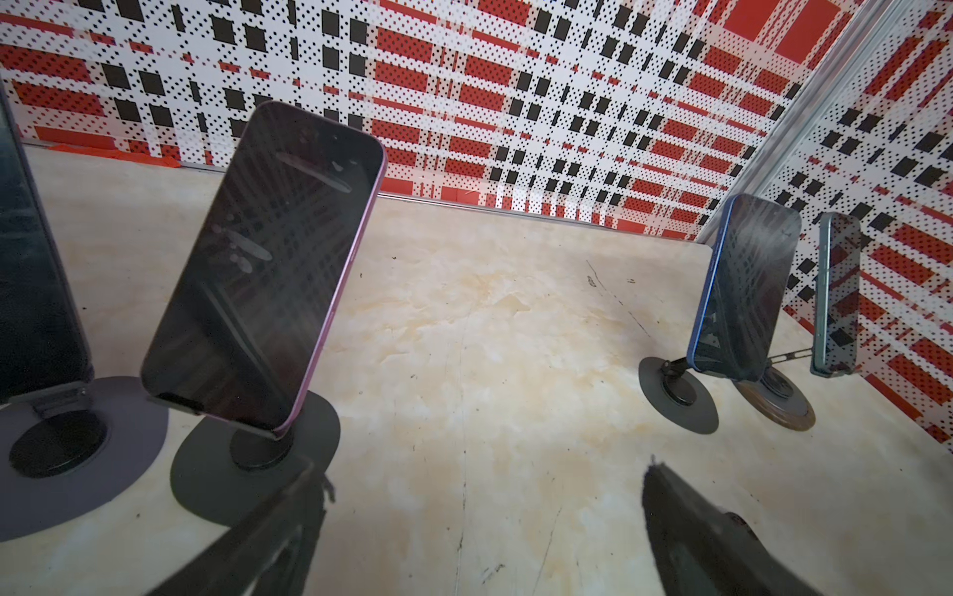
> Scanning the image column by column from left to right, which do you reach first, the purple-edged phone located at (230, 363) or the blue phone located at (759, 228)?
the purple-edged phone
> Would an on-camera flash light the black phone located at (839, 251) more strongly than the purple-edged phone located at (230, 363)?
no
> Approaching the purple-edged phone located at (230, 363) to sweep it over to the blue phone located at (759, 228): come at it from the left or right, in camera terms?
left
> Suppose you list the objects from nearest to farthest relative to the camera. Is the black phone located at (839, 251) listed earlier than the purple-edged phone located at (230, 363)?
no
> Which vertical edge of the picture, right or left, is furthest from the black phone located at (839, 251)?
left
